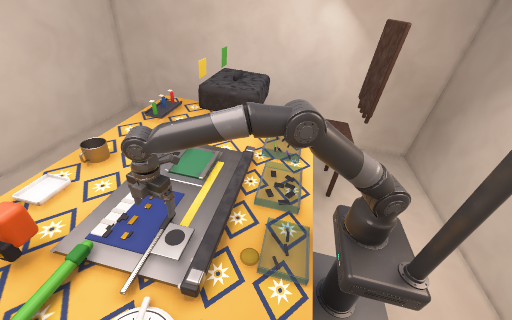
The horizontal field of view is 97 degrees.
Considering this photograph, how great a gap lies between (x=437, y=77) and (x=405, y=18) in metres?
0.723

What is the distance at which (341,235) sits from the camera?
844 mm

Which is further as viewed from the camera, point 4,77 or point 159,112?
point 4,77

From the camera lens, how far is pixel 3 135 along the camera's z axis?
1936mm

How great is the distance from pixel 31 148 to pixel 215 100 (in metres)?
1.918

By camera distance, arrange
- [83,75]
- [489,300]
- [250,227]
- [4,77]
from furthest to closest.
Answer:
[83,75] > [4,77] > [489,300] > [250,227]

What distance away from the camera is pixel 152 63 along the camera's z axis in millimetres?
2991

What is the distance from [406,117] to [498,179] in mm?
2619

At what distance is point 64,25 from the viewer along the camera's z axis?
223.8 cm

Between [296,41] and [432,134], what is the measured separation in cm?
181.1

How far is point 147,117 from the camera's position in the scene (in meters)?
1.581

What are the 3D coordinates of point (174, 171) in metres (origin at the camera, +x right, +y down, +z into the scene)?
(-0.386, 0.055, 1.080)

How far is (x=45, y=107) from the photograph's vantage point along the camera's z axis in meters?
2.220

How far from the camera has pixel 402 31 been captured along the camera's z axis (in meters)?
1.400

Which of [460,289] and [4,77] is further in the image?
[4,77]

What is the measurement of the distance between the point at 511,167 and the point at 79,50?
333.6cm

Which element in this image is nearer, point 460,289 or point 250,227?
point 250,227

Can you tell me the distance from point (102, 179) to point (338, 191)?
6.531 feet

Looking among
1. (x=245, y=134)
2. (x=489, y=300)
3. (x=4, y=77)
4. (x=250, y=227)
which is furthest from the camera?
(x=4, y=77)

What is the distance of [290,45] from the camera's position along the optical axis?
2.545 meters

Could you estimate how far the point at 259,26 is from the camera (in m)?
2.504

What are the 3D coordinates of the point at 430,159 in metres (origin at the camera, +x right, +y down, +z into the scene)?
(1.875, -0.005, 2.448)

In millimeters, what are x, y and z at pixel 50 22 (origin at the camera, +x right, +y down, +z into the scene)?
(-1905, -1274, 2111)
